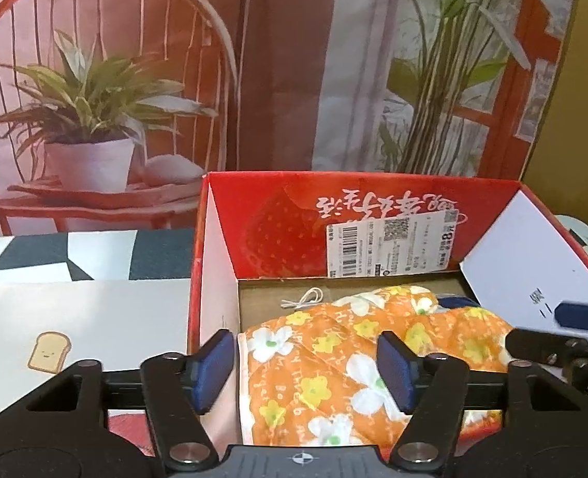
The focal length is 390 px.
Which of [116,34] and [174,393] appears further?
[116,34]

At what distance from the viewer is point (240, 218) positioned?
1.065ft

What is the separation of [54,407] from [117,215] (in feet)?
1.771

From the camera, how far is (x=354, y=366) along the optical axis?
0.252 meters

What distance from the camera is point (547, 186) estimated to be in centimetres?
60.8

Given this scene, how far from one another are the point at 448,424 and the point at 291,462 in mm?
32

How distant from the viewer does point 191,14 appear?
0.402 m

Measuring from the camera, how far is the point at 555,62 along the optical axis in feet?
1.576

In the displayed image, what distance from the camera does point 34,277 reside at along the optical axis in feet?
1.196

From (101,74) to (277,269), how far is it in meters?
0.343

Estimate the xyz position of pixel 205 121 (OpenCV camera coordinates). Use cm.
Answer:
(-12.1, -15.9, 50.1)

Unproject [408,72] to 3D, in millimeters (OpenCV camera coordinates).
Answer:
(158, -234, 490)

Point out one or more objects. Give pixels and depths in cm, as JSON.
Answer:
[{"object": "barcode label", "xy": [388, 244], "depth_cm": 35.9}, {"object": "backdrop", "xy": [104, 78], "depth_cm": 43.0}, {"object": "open red cardboard box", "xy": [363, 180], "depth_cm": 31.7}, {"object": "table cover", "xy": [26, 337], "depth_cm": 30.2}]

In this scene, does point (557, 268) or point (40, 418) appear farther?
point (557, 268)

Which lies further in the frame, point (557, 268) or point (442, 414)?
point (557, 268)

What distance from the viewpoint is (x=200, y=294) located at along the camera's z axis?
0.207 meters

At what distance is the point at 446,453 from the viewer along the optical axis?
0.186 ft

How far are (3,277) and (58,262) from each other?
7.5 centimetres
